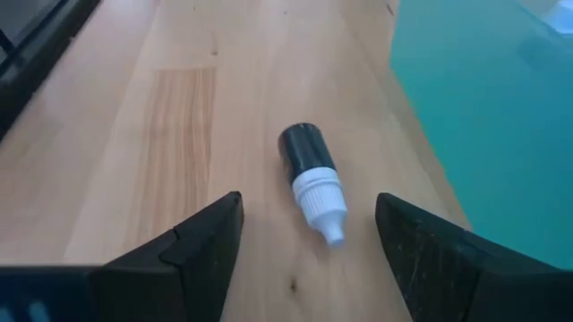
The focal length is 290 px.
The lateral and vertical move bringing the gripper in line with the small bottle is 0.2 centimetres to the left and 1.9 centimetres up.
